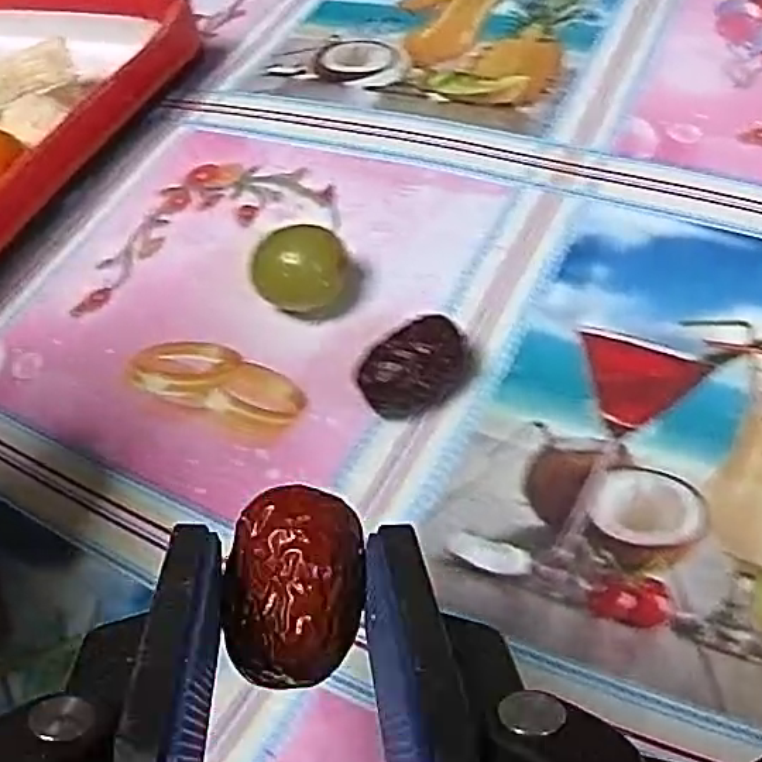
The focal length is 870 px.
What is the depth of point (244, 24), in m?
0.36
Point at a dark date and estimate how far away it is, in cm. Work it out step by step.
Location: (409, 363)
Opposite edges: (366, 402), (467, 335)
Apparent span = sqrt((467 - 366)**2 + (402 - 335)**2) = 121 px
True span ~ 2.8 cm
Depth = focal length * true span / apparent span = 870 * 2.8 / 121 = 20.1 cm
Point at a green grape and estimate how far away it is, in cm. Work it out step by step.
Location: (298, 270)
Opposite edges: (250, 269), (349, 269)
Apparent span = 349 - 250 = 99 px
True span ~ 2.6 cm
Depth = focal length * true span / apparent span = 870 * 2.6 / 99 = 22.8 cm
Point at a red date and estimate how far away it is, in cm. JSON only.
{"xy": [289, 586], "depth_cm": 11.4}
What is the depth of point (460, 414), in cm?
20.0
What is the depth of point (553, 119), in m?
0.26
